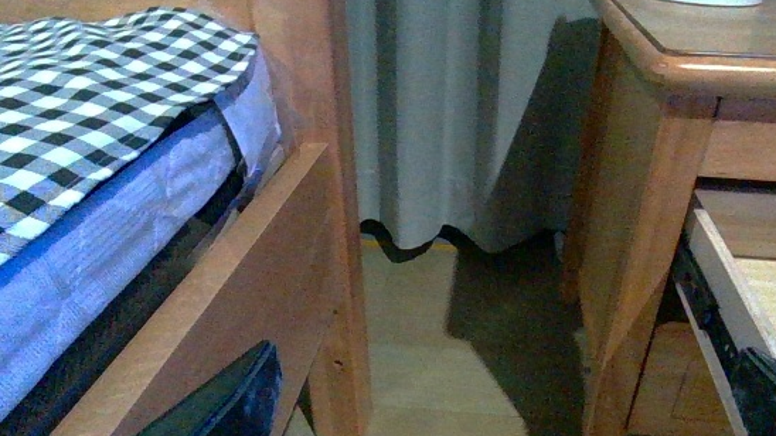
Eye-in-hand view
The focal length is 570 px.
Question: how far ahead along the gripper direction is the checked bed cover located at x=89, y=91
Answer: Around 22.4 centimetres.

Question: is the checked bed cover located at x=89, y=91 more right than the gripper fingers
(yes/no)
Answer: No.

